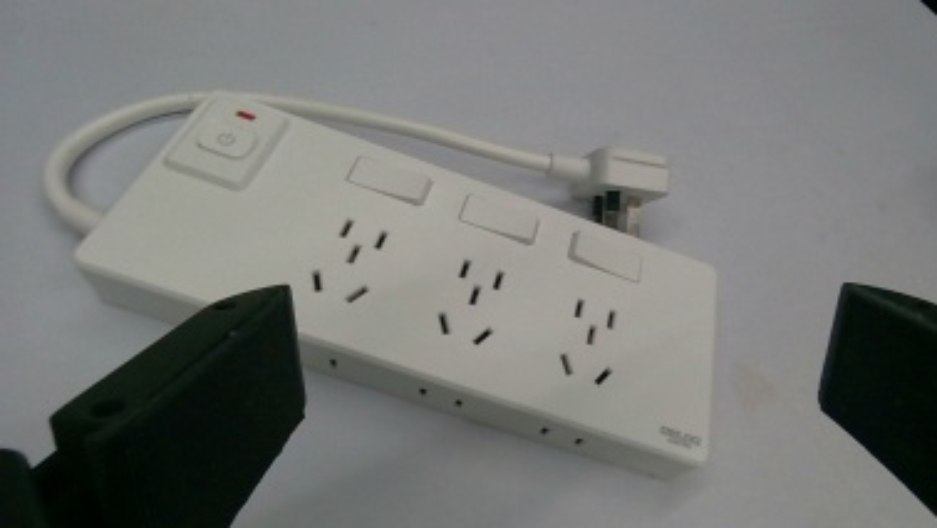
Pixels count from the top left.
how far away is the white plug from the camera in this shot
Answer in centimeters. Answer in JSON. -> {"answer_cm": 22.3}
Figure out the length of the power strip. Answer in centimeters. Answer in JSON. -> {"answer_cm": 25.4}
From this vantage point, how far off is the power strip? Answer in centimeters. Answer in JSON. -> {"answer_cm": 18.3}
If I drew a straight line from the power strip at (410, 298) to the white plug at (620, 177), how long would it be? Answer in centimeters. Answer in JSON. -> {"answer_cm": 10.2}
